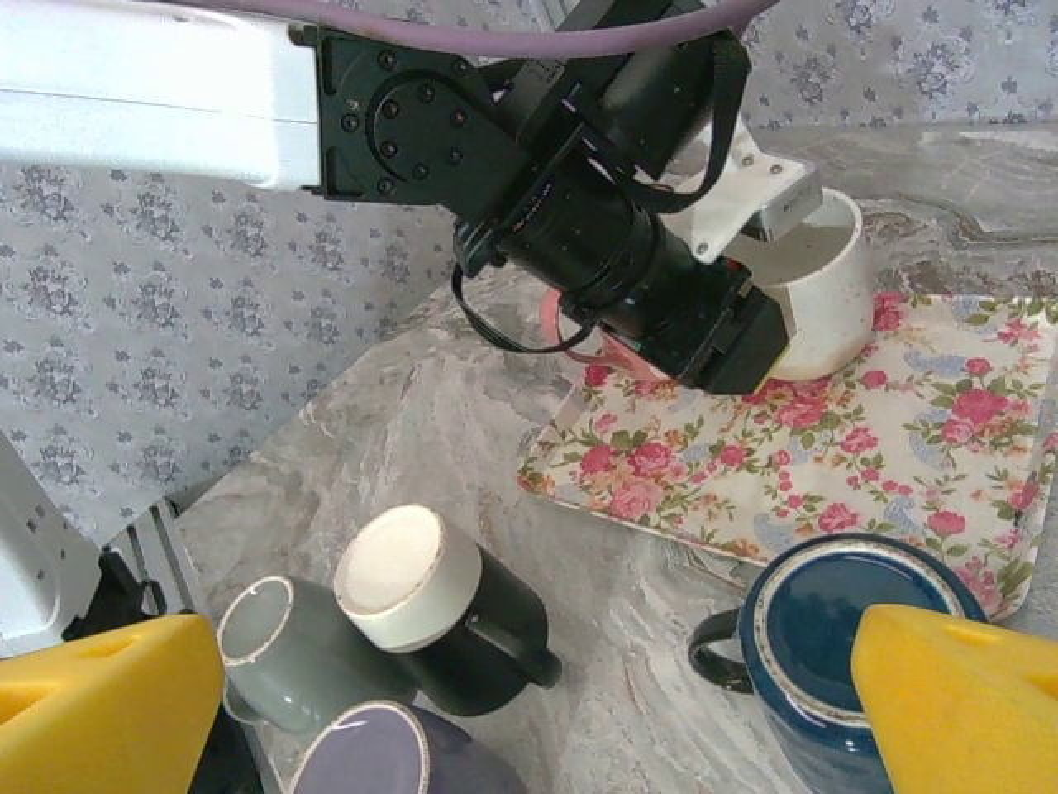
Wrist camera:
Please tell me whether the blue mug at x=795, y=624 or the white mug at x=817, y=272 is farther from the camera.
white mug
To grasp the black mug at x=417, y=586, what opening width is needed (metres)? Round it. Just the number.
0.07
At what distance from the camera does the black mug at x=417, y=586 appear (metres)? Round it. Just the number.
0.31
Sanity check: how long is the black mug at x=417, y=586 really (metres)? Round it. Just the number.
0.13
